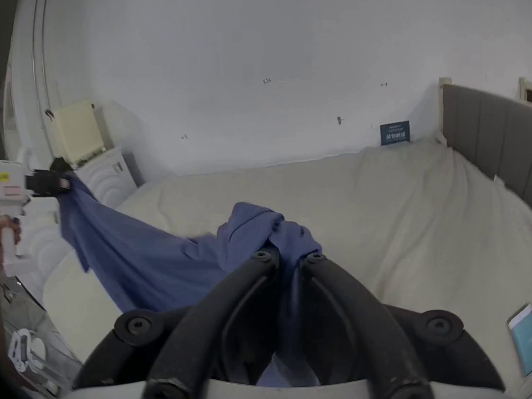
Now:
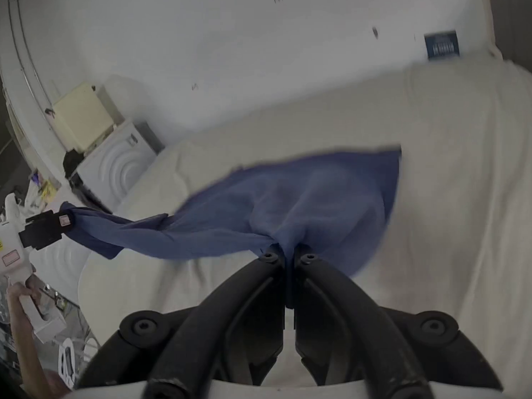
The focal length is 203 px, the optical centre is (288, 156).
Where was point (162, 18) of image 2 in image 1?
[169, 69]
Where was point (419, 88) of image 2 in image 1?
[359, 176]
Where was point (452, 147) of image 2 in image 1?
[366, 225]
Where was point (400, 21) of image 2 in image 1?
[362, 113]
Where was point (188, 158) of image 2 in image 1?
[170, 199]
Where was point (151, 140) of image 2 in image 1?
[135, 173]
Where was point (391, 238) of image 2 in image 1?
hidden
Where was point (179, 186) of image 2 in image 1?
[161, 221]
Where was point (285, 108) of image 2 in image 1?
[256, 175]
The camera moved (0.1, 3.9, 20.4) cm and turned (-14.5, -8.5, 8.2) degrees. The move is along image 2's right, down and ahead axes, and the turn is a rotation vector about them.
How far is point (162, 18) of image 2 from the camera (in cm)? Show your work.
In image 1: (169, 69)
Lens distortion: too large to triangulate
Depth ≈ 76.6 cm
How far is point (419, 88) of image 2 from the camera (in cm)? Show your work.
In image 1: (359, 176)
Lens distortion: too large to triangulate
Depth ≈ 47.8 cm
